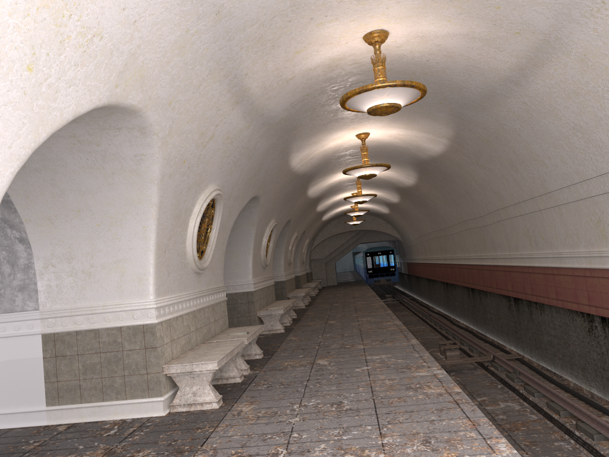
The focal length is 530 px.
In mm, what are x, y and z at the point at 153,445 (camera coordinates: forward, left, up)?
(4592, 1313, -1893)

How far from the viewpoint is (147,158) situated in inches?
202

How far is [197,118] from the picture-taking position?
5.54 m

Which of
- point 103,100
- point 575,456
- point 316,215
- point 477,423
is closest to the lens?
point 103,100

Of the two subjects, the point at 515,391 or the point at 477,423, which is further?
the point at 515,391

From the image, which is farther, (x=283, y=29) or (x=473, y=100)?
(x=473, y=100)

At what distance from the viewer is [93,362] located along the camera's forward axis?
224 inches

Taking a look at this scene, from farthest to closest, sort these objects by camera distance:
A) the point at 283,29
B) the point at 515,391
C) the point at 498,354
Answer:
1. the point at 498,354
2. the point at 515,391
3. the point at 283,29

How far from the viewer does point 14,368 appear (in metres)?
5.75

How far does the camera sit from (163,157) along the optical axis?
17.3ft

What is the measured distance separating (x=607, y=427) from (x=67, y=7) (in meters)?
6.89

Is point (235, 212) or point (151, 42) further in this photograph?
point (235, 212)

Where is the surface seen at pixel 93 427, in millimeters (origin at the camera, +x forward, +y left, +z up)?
(5388, 2154, -2032)

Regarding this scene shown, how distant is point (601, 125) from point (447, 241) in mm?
11743

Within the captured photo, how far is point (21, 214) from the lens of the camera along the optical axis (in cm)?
560

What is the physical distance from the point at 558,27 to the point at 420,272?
20.7 metres

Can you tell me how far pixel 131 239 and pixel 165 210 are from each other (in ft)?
1.57

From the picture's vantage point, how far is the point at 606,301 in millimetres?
7240

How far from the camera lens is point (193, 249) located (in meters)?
6.88

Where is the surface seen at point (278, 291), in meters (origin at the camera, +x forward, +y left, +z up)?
(17.60, 0.88, -2.09)

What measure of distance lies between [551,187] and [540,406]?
3.34 meters

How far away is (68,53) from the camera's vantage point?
3.23m

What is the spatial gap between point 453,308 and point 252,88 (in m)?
14.5
